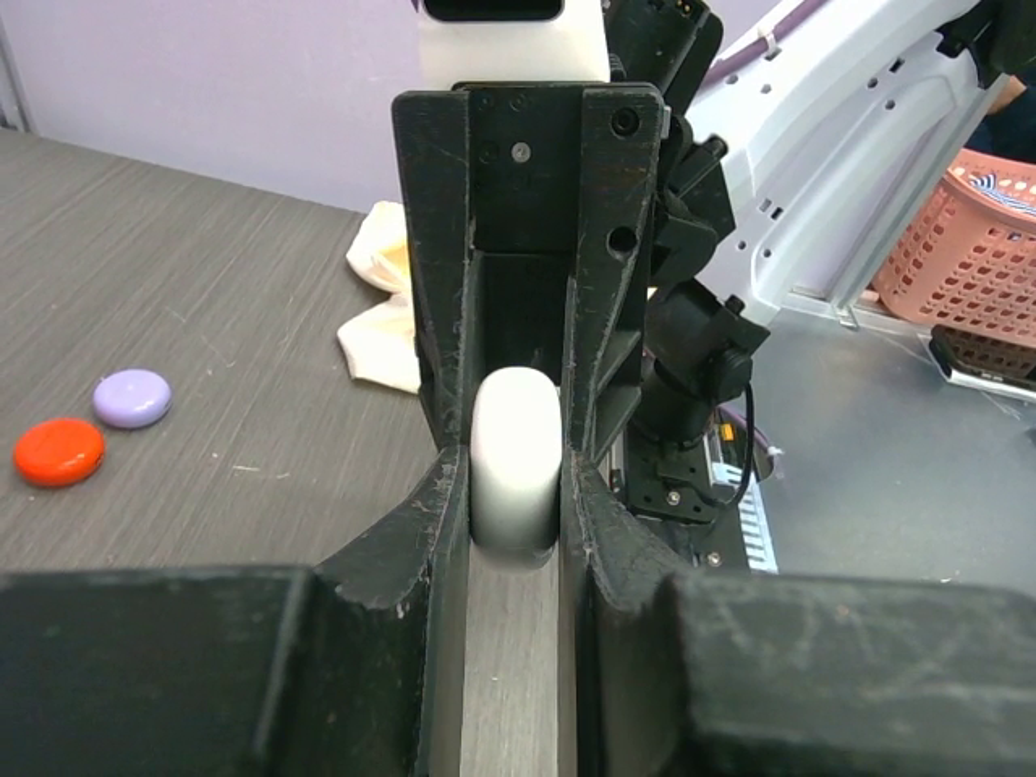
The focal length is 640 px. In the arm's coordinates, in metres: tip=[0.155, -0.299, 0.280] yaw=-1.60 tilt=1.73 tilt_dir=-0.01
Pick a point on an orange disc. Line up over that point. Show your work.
Orange disc: at (59, 452)
Where the gripper would land: (508, 462)
Error right in the picture ≈ -0.256 m
Error up in the picture ≈ 0.174 m
Picture right, in the arm's axes = (cos(yaw), sin(yaw)) = (cos(-1.60), sin(-1.60)) = (-0.029, -1.000)
Picture up, in the arm's axes = (-sin(yaw), cos(yaw)) = (1.000, -0.029)
Move = error right × picture right + error up × picture up = -0.256 × (-0.029, -1.000) + 0.174 × (1.000, -0.029) = (0.181, 0.251) m
Goal = tip + move = (0.155, -0.299) + (0.181, 0.251) = (0.336, -0.048) m
Length of the move = √(0.181² + 0.251²) = 0.309 m
Lined up before moving (within 0.02 m)? 0.309 ≥ 0.02, so no
